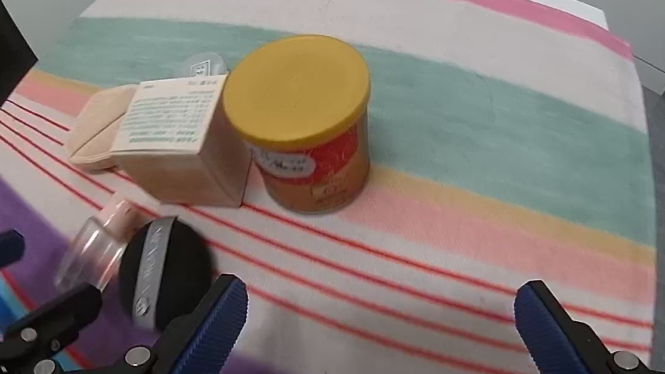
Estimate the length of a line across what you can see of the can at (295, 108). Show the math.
Physical span ≈ 7.8 cm
Edges: (295, 210), (296, 35)
Apparent span = √((296 - 295)² + (210 - 35)²) = 175 px
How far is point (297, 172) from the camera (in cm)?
14.1
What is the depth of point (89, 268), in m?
0.139
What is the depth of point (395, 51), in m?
0.233
